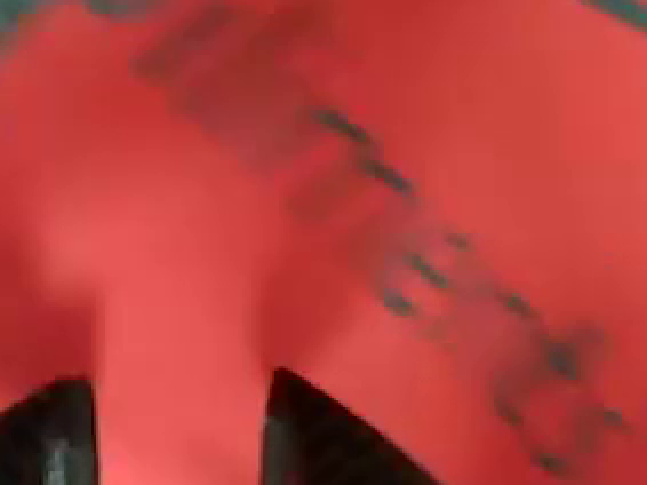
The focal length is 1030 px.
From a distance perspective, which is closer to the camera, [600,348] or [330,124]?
[330,124]

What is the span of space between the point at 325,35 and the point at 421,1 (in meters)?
0.01

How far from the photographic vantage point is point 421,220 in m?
0.13

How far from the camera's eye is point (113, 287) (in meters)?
0.13

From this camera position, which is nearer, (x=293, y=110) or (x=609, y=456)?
(x=293, y=110)

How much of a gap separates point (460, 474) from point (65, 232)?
6.6 centimetres

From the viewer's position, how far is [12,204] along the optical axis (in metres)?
0.12

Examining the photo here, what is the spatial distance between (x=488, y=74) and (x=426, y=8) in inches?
0.43

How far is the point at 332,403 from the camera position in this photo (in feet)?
0.42

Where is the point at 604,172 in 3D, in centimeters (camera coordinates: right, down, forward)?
(3.3, -0.8, 12.8)

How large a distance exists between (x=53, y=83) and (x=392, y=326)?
0.05 m

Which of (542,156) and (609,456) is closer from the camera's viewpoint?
(542,156)

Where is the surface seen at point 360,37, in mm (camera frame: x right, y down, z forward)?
(4, -22, 115)

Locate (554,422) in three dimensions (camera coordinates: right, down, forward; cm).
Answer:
(3.1, 2.4, 14.7)

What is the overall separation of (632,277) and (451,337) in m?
0.02

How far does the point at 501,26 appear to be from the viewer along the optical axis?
117mm

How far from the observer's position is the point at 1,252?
0.12 metres

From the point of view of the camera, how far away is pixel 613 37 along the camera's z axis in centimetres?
12.0

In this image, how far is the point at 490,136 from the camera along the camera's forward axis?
4.88 inches

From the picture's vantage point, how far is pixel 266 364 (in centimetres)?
13.7

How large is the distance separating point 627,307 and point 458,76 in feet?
0.13
